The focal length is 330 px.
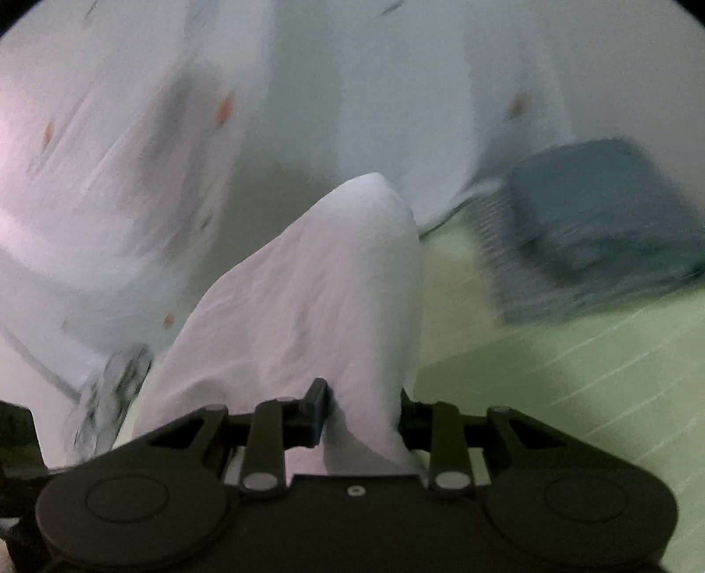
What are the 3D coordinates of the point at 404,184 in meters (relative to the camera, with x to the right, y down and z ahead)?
(0.075, -0.200, 0.514)

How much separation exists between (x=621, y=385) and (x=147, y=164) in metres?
0.749

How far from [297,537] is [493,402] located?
12.43 inches

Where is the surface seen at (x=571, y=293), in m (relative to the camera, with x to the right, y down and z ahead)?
(0.243, -0.014, 0.319)

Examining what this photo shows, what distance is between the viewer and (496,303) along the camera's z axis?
405 mm

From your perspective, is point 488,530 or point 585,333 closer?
point 488,530

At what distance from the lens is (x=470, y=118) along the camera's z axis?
1.461 ft

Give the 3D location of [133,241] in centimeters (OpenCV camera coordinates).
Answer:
(-45.2, -12.9, 53.4)

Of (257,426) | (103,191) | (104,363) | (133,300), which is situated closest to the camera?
(257,426)

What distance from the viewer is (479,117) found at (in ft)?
1.454

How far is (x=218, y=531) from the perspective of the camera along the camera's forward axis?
4.1cm

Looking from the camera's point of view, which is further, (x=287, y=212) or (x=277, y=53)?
(x=287, y=212)

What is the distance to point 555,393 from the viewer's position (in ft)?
0.921

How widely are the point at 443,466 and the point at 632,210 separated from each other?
400 mm

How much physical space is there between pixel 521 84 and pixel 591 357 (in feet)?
1.456

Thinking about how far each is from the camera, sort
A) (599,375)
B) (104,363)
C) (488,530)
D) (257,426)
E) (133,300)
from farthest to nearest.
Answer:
(104,363), (133,300), (599,375), (257,426), (488,530)

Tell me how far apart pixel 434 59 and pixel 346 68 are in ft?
0.445

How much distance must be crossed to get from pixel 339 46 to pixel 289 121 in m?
0.144

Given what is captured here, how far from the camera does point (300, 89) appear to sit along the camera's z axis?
16.23 inches

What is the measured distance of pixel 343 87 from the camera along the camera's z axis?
41.5 centimetres

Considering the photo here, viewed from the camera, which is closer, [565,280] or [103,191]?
[565,280]

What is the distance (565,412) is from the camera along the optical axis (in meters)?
0.262

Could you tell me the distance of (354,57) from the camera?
0.387 metres
